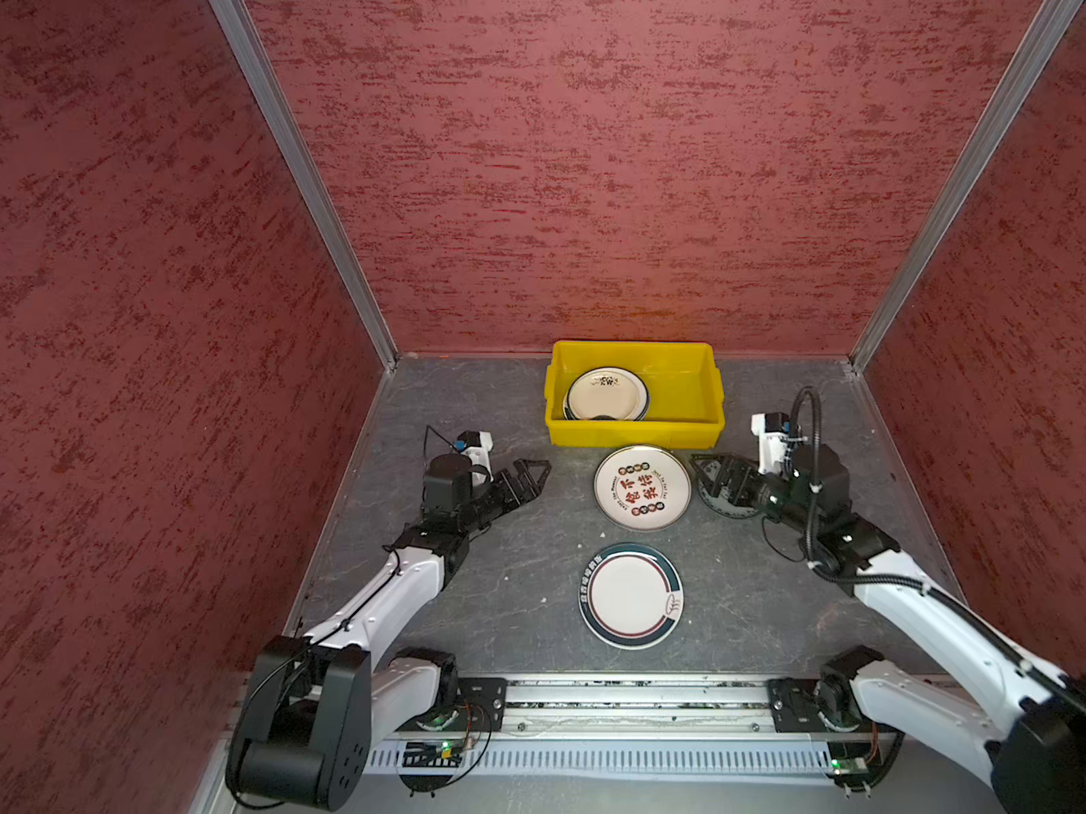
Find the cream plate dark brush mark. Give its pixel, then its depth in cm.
(596, 393), 111.2 cm
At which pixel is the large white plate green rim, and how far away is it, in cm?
(634, 598), 85.6 cm
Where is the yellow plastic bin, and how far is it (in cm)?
(686, 392), 115.0 cm
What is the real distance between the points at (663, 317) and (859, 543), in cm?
72.8
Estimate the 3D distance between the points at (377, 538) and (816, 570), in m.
0.769
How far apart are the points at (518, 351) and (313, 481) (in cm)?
55.3
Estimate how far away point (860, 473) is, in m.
1.041
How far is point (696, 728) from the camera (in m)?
0.740
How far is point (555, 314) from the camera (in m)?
1.186
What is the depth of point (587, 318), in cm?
118.8
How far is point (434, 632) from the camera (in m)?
0.824
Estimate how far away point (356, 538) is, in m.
0.931
